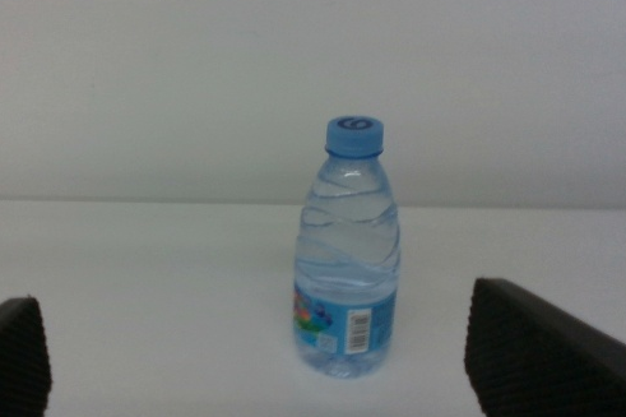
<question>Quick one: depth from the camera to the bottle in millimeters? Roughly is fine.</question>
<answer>339 mm.</answer>
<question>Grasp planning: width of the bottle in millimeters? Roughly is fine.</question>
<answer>62 mm.</answer>
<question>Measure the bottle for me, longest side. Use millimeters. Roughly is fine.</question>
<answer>168 mm.</answer>
